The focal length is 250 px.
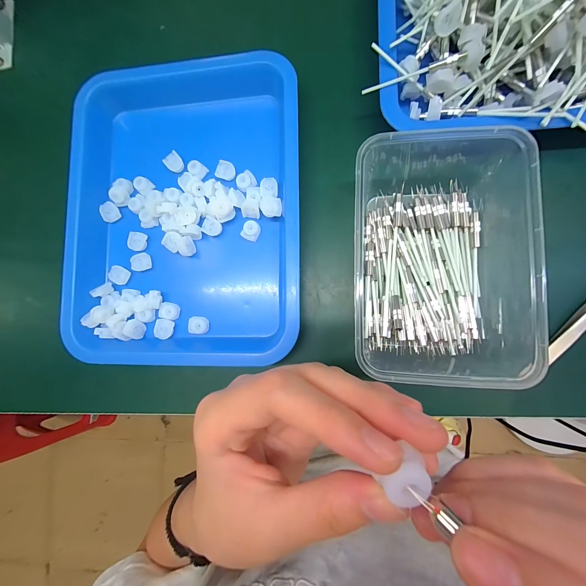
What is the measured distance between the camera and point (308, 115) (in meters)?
0.493

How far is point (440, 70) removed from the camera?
0.198 metres

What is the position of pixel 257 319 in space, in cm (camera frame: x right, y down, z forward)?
(-3.4, 2.6, 23.9)

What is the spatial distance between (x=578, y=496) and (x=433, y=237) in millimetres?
184

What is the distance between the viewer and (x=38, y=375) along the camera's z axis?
299 millimetres

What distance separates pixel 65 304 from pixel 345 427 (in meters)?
0.281

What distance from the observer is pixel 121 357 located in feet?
0.780

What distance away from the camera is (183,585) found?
0.211 meters

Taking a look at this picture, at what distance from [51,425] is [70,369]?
106.0 centimetres

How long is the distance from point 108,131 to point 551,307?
46.4cm

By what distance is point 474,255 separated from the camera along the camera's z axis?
20.1 centimetres

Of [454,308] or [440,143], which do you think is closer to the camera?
[454,308]

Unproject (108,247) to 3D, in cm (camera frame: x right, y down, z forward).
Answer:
(-19.4, -4.8, 26.4)

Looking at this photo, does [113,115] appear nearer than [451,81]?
No

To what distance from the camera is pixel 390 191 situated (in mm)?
225

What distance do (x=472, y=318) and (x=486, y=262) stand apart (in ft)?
0.152

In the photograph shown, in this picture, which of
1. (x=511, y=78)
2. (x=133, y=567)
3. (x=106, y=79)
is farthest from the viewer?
(x=106, y=79)

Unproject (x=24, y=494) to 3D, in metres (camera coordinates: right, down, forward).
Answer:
(-1.164, 0.872, 1.087)

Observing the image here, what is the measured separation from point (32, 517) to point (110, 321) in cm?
158.5

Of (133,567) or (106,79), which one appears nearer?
(133,567)

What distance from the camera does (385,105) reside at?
0.683 feet

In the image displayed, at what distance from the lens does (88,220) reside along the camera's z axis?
0.250 meters

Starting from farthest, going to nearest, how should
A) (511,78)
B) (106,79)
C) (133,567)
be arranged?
(106,79) → (133,567) → (511,78)
